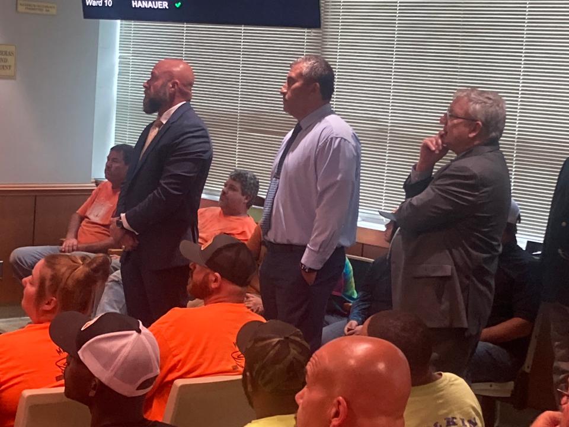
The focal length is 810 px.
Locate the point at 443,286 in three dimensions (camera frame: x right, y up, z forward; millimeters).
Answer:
(558, -257, 2855)

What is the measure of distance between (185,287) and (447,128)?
1.42 m

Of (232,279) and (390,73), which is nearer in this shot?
(232,279)

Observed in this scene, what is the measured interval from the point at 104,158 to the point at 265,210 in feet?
9.90

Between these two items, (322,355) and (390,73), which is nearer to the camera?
(322,355)

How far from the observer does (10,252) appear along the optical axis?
541 centimetres

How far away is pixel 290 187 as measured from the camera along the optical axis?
3.22 m

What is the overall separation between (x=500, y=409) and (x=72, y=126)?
3.40m

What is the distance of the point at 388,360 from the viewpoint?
1.40 metres

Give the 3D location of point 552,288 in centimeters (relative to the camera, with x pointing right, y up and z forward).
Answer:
(107, -30, 323)

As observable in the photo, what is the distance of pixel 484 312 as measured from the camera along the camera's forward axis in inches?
115

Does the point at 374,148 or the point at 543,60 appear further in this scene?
the point at 374,148

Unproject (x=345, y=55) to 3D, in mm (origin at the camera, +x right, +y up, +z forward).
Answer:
(352, 914, 4699)

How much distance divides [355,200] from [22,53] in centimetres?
302

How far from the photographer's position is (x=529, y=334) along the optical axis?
11.5 feet

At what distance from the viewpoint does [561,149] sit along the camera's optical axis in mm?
3920

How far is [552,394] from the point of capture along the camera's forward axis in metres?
3.65

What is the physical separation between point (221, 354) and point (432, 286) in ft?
2.87

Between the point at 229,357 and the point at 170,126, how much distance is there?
1.47 meters

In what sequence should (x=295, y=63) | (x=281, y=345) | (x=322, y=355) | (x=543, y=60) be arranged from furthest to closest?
(x=543, y=60)
(x=295, y=63)
(x=281, y=345)
(x=322, y=355)

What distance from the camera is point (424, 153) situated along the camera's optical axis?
3047 millimetres

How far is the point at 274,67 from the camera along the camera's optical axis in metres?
5.09

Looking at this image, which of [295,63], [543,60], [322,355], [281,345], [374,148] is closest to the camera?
[322,355]
